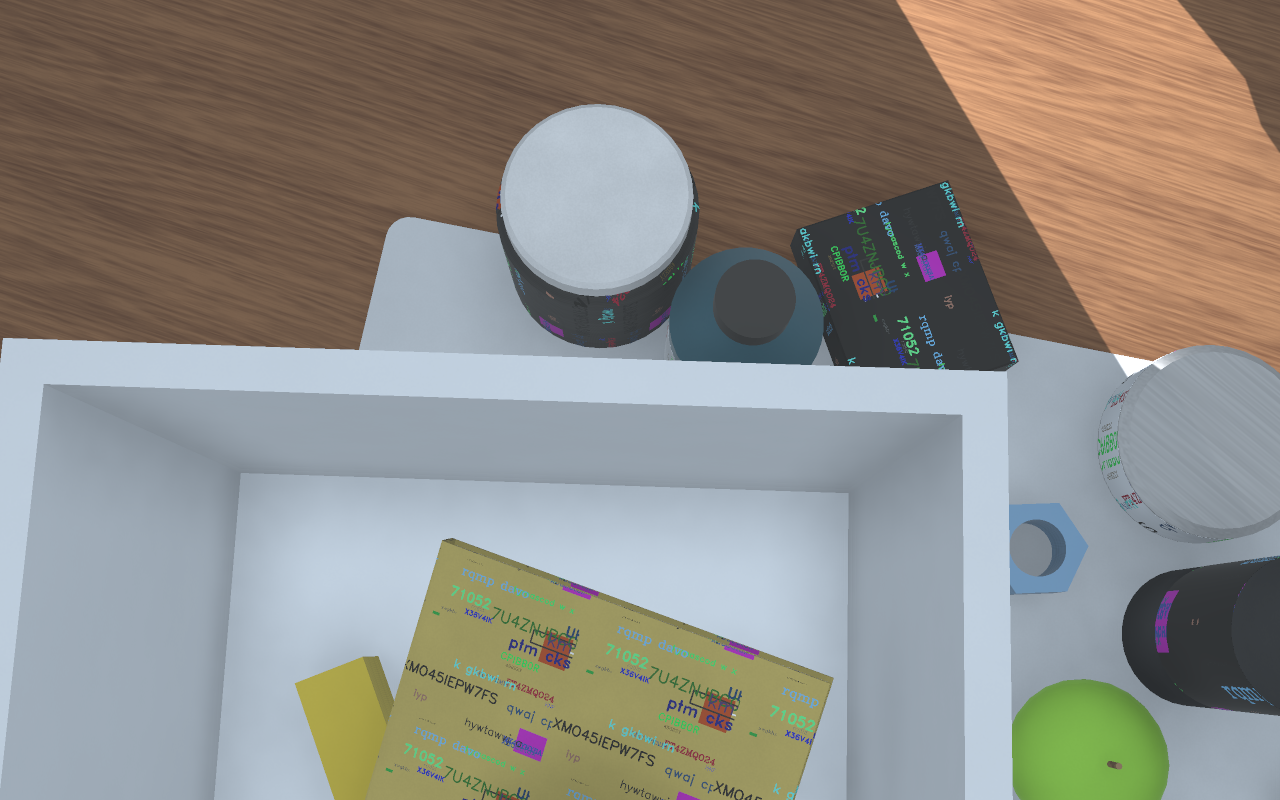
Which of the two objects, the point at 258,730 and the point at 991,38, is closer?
the point at 258,730

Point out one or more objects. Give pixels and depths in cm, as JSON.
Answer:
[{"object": "bottle", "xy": [745, 311], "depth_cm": 51.9}, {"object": "box", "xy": [904, 286], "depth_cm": 62.3}]

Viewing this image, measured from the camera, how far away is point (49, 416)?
0.422m

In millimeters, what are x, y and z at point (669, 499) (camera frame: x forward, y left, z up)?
(631, -13, -45)

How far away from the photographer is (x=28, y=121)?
66.3cm

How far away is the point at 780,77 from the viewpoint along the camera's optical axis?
67.1cm

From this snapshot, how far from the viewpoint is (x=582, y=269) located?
547mm

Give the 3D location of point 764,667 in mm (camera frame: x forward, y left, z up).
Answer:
(512, -45, -97)

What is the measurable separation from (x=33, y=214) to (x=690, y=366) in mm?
387

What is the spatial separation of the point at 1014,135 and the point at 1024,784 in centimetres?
29.8

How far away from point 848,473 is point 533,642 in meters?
0.142

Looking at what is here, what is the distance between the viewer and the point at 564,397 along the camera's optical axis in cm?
41.8

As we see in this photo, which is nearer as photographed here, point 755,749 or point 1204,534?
point 755,749

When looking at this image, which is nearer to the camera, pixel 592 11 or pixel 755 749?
pixel 755 749

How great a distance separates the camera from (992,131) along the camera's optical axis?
667mm

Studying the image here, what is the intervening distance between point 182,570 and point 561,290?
18.6 cm

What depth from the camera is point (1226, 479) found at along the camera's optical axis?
1.977 ft

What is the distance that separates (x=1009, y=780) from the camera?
1.313 ft
